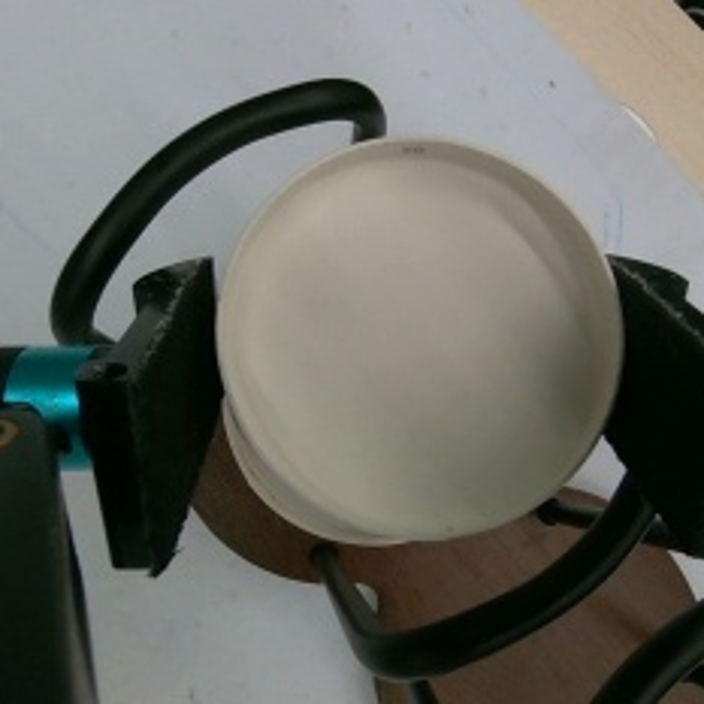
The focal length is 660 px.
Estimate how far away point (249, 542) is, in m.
0.20
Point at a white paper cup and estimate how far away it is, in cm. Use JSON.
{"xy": [418, 315], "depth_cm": 9.3}
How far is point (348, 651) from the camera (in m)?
0.21
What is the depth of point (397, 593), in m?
0.20
